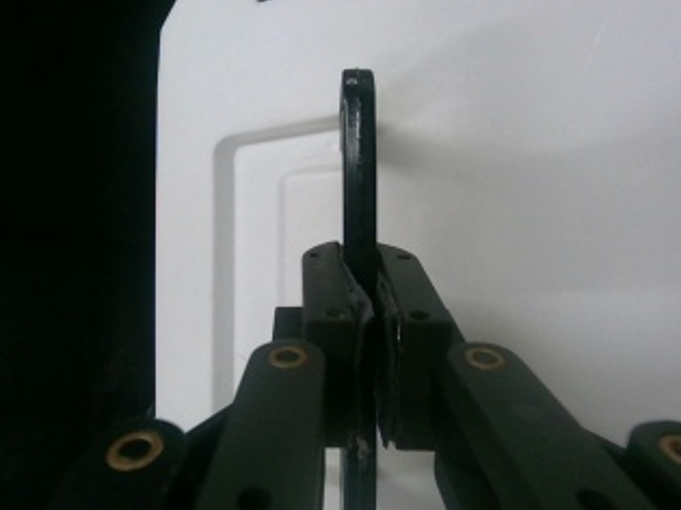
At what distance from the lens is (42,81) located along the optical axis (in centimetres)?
95.5

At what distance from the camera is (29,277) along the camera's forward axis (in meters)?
0.970

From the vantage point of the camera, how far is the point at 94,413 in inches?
42.74

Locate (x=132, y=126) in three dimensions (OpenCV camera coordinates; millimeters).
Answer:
(-501, -310, 1101)

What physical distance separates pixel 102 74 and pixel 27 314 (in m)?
0.563

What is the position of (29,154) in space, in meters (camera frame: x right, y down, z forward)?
(-0.661, -0.214, 0.954)

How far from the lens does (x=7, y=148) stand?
0.925m

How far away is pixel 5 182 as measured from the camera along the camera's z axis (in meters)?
0.928

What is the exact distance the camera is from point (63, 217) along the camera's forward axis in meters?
1.011

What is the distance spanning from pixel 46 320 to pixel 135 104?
54.1 centimetres

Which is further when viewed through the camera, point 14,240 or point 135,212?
point 135,212

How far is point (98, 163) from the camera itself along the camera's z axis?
41.39 inches

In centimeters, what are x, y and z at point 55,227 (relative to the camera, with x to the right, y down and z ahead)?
(-63.3, -6.0, 100.1)

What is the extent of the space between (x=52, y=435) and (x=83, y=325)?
0.254m

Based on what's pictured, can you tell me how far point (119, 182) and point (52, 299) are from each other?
30.7 centimetres

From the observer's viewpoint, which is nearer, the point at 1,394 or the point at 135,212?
the point at 1,394

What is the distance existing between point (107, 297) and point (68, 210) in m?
0.221

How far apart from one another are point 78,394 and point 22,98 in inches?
26.21

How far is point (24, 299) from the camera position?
965 millimetres

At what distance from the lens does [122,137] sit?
3.557 feet
